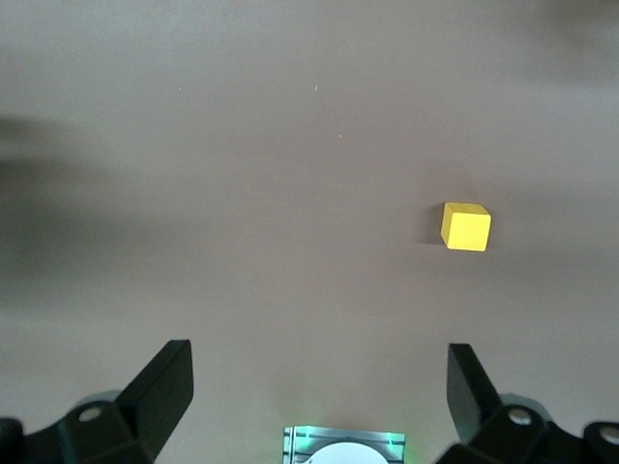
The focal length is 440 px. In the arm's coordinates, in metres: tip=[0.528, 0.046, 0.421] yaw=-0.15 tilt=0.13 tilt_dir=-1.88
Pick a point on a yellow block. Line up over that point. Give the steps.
Yellow block: at (466, 221)
Going straight down, the gripper lands at: (347, 163)
Gap right in the picture ≈ 0.149 m
Gap up in the picture ≈ -0.067 m
Picture right, in the arm's axes = (cos(yaw), sin(yaw)) = (cos(-0.15), sin(-0.15)) = (0.989, -0.149)
Picture up, in the arm's axes = (-sin(yaw), cos(yaw)) = (0.149, 0.989)
Move = gap right * picture right + gap up * picture up = 0.149 * (0.989, -0.149) + (-0.067) * (0.149, 0.989) = (0.137, -0.088) m
Target = tip + move = (0.528, 0.046) + (0.137, -0.088) = (0.665, -0.042) m
Length of the move = sqrt(0.137^2 + (-0.088)^2) = 0.163 m
Already lined up (within 0.02 m)? 0.163 >= 0.02, so no
